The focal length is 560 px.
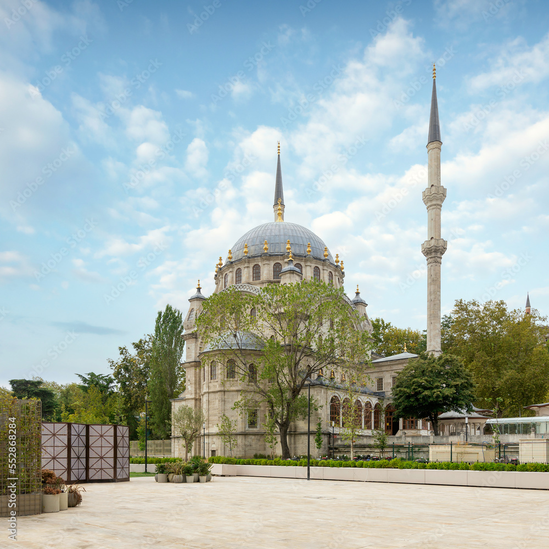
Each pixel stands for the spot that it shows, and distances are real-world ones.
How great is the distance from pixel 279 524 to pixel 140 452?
44490 millimetres

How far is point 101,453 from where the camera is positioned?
86.5ft

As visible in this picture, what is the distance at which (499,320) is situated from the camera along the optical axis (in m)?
50.1

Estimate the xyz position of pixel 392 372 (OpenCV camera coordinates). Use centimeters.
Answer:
(1050, 874, 4978)

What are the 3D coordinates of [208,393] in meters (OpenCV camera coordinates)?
(-5.09, 9.19, 42.97)

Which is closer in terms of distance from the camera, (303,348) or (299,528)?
(299,528)

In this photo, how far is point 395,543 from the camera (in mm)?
9250

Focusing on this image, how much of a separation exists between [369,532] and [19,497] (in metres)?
8.02

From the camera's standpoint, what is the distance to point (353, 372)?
1447 inches

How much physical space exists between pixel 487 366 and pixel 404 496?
1304 inches

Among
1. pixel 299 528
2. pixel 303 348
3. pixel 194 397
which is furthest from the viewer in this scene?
pixel 194 397

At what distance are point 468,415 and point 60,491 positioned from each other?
103 ft

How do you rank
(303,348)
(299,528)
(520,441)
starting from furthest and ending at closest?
(303,348)
(520,441)
(299,528)

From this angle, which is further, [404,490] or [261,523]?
[404,490]

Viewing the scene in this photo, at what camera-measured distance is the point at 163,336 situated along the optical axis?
55.2m

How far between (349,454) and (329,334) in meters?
8.49

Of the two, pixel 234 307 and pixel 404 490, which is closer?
pixel 404 490

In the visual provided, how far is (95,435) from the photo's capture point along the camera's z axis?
84.7 feet

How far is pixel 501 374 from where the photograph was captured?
47000 millimetres

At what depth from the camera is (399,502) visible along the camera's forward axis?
53.2ft

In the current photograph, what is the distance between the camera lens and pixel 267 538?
32.3ft

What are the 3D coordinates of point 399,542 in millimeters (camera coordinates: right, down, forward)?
(2092, 4492, 9352)

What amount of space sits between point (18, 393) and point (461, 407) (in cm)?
4667
